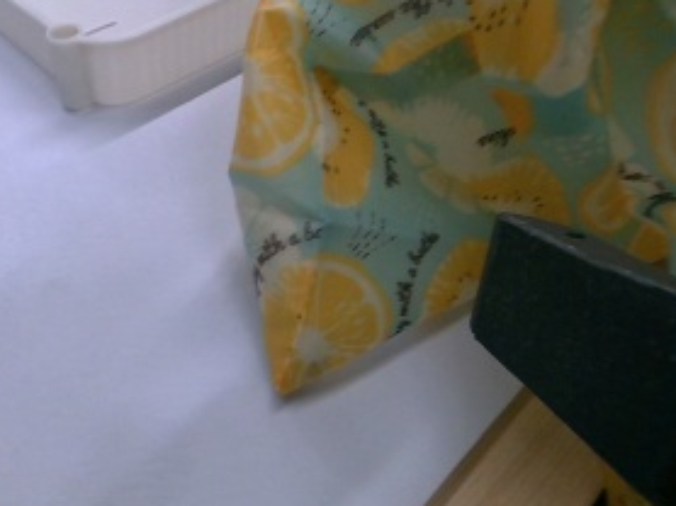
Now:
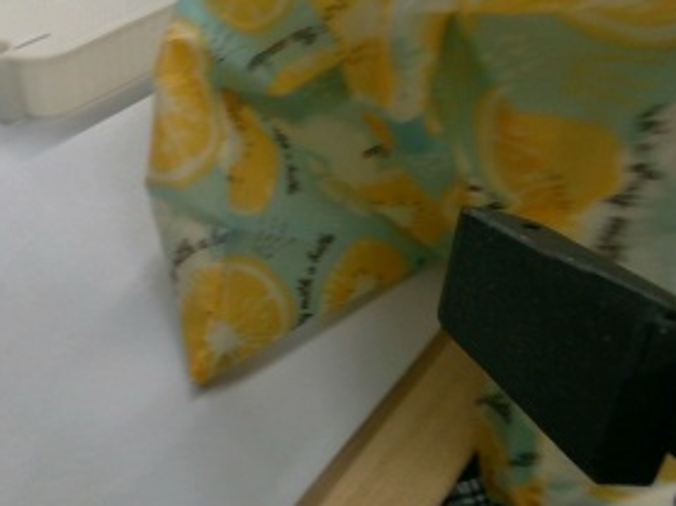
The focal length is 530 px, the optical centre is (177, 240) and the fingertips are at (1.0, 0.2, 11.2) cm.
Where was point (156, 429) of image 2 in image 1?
[235, 442]
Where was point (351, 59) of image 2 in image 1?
[485, 25]
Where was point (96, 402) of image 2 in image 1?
[167, 410]
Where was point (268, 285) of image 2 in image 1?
[364, 288]
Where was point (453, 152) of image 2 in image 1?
[609, 133]
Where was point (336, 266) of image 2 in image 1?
[440, 268]
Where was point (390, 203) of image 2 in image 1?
[504, 198]
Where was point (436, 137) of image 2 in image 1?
[595, 114]
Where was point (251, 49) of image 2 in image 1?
[355, 22]
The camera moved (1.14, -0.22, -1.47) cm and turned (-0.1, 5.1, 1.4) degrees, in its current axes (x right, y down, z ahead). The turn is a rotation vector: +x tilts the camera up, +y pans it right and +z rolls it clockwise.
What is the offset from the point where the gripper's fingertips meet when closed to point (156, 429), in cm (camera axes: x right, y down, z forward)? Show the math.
Match in image 1: (235, 442)
Lens distortion: small
Without the rotation = (235, 442) rotated by (0.1, -5.1, -1.4) degrees = (192, 439)
Disparity in x = 192 - 156 = 36 px
Pixels from centre = 192 - 177 = 15 px
Depth = (focal length * move right - pixels from centre * move ahead) / disparity = (530 * 1.14 - 15 * (-1.47)) / 36 = (604.2 - (-22.05)) / 36 = 626.25 / 36 = 17.4 cm
Right of the camera = (x - centre x) * depth / focal length = (156 - 177) * 17.4 / 530 = -0.7 cm
Down from the camera = (y - centre y) * depth / focal length = (429 - 240) * 17.4 / 530 = 6.2 cm
From the fingertips = (right, down, depth) - fingertips = (-0.7, 6.2, 17.4) - (1.0, 0.2, 11.2) = (-1.7, 6.0, 6.2) cm
Would closing now pinch that exact spot? no
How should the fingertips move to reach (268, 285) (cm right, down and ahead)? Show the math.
Match in image 1: (364, 288)
Lens distortion: small
Without the rotation = (364, 288) rotated by (0.1, -5.1, -1.4) degrees = (313, 282)
Disparity in x = 313 - 268 = 45 px
Pixels from centre = 313 - 177 = 136 px
Depth = (focal length * move right - pixels from centre * move ahead) / disparity = (530 * 1.14 - 136 * (-1.47)) / 45 = (604.2 - (-199.92)) / 45 = 804.12 / 45 = 17.9 cm
Right of the camera = (x - centre x) * depth / focal length = (268 - 177) * 17.9 / 530 = 3.1 cm
Down from the camera = (y - centre y) * depth / focal length = (285 - 240) * 17.9 / 530 = 1.5 cm
From the fingertips = (right, down, depth) - fingertips = (3.1, 1.5, 17.9) - (1.0, 0.2, 11.2) = (2.1, 1.3, 6.7) cm
Would closing now pinch that exact spot? no
